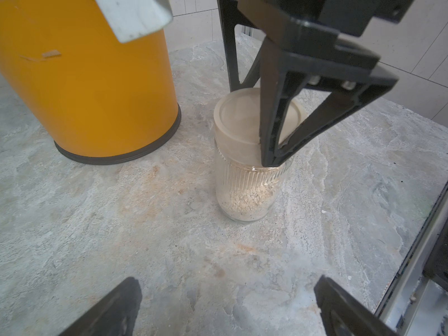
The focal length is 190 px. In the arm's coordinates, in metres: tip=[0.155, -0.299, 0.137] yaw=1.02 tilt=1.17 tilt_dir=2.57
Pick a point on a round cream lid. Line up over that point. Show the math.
Round cream lid: at (237, 107)
Going straight down, the gripper lands at: (223, 314)
Offset right in the picture ≈ 0.005 m
Offset up in the picture ≈ 0.123 m
Picture right, in the arm's axes = (cos(yaw), sin(yaw)) = (cos(1.02), sin(1.02)) = (0.523, 0.852)
Picture up, in the arm's axes = (-sin(yaw), cos(yaw)) = (-0.852, 0.523)
Move = offset right × picture right + offset up × picture up = 0.005 × (0.523, 0.852) + 0.123 × (-0.852, 0.523) = (-0.102, 0.069) m
Goal = tip + move = (0.155, -0.299) + (-0.102, 0.069) = (0.053, -0.230) m
Distance to move = √((-0.102)² + 0.069²) = 0.123 m
Already lined up (within 0.02 m)? 0.123 ≥ 0.02, so no
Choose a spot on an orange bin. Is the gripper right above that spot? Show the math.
Orange bin: at (94, 85)
Going straight down, the gripper lands at: (223, 314)
Offset right in the picture ≈ -0.161 m
Offset up in the picture ≈ 0.199 m
Picture right, in the arm's axes = (cos(yaw), sin(yaw)) = (cos(1.02), sin(1.02)) = (0.523, 0.852)
Picture up, in the arm's axes = (-sin(yaw), cos(yaw)) = (-0.852, 0.523)
Move = offset right × picture right + offset up × picture up = -0.161 × (0.523, 0.852) + 0.199 × (-0.852, 0.523) = (-0.254, -0.033) m
Goal = tip + move = (0.155, -0.299) + (-0.254, -0.033) = (-0.099, -0.332) m
Distance to move = √((-0.254)² + (-0.033)²) = 0.256 m
Lined up (within 0.02 m)? 0.256 ≥ 0.02, so no
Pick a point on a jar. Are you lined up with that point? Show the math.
Jar: at (249, 183)
Going straight down, the gripper lands at: (223, 314)
Offset right in the picture ≈ 0.019 m
Offset up in the picture ≈ 0.087 m
Picture right, in the arm's axes = (cos(yaw), sin(yaw)) = (cos(1.02), sin(1.02)) = (0.523, 0.852)
Picture up, in the arm's axes = (-sin(yaw), cos(yaw)) = (-0.852, 0.523)
Move = offset right × picture right + offset up × picture up = 0.019 × (0.523, 0.852) + 0.087 × (-0.852, 0.523) = (-0.064, 0.062) m
Goal = tip + move = (0.155, -0.299) + (-0.064, 0.062) = (0.091, -0.237) m
Distance to move = √((-0.064)² + 0.062²) = 0.089 m
Lined up (within 0.02 m)? 0.089 ≥ 0.02, so no
